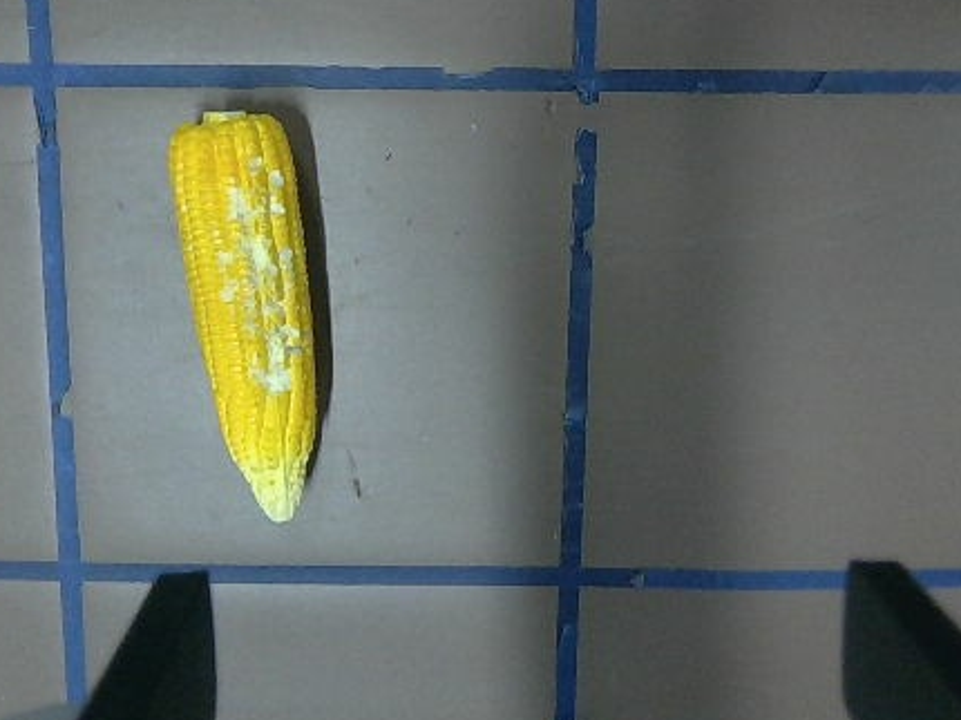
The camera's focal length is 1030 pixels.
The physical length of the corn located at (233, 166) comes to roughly 17 centimeters.
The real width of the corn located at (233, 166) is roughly 4 centimeters.
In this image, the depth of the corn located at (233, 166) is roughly 37 centimeters.
